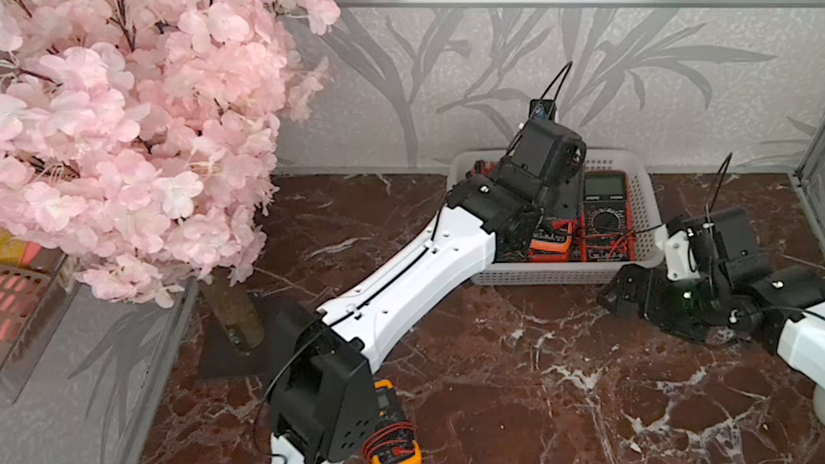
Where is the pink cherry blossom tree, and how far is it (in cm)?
(117, 92), 46.6 cm
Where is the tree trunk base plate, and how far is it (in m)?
(240, 310), 0.906 m
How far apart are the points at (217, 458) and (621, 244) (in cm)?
68.6
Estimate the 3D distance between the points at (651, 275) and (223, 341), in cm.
66.1
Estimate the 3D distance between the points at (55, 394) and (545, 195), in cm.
70.6
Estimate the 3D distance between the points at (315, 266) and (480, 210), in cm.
56.8
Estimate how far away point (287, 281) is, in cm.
107.0
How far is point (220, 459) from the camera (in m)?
0.875
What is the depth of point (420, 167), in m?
1.271
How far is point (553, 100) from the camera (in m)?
0.750
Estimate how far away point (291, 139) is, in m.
1.212
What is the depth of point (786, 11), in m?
1.014
